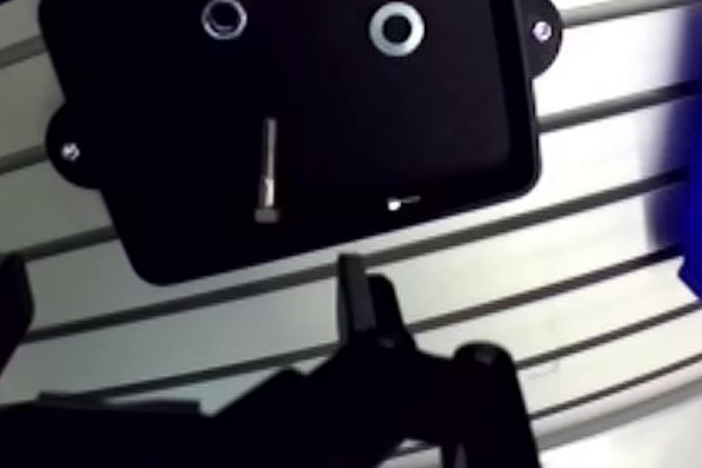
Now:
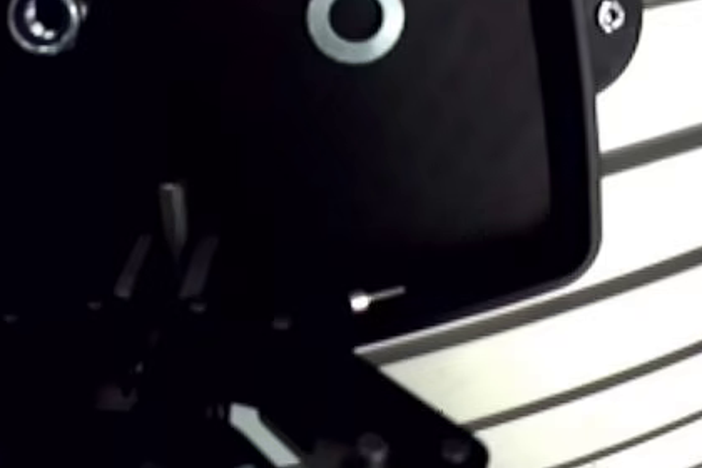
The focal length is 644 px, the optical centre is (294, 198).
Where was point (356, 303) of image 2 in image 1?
[392, 205]
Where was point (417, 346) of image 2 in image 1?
[426, 246]
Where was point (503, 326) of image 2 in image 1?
[483, 235]
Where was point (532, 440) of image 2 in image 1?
[508, 333]
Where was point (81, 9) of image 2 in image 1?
[245, 15]
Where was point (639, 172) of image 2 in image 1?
[566, 133]
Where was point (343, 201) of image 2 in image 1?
[384, 138]
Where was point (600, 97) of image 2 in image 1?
[536, 82]
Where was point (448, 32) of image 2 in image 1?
[447, 40]
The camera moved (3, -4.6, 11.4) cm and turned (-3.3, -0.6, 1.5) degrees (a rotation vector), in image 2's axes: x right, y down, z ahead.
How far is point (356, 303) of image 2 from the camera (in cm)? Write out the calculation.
Same point in image 1: (392, 205)
Lens distortion: small
Corrected for the turn = (392, 205) rotated by (3.3, 0.6, -1.5) degrees = (399, 165)
Shift in y = 165 - 303 = -138 px
Pixels from centre = 165 - 198 = -33 px
Depth = (focal length × move down - pixels from centre × move ahead) / shift = (644 × (-4.6) - (-33) × 11.4) / (-138) = (-2962.4 - (-376.2)) / (-138) = -2586.2 / (-138) = 18.7 cm
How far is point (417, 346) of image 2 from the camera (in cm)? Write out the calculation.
Same point in image 1: (426, 246)
Lens distortion: small
Corrected for the turn = (426, 246) rotated by (3.3, 0.6, -1.5) degrees = (433, 205)
Shift in y = 205 - 346 = -141 px
Pixels from centre = 205 - 198 = 7 px
Depth = (focal length × move down - pixels from centre × move ahead) / shift = (644 × (-4.6) - 7 × 11.4) / (-141) = (-2962.4 - 79.8) / (-141) = -3042.2 / (-141) = 21.6 cm
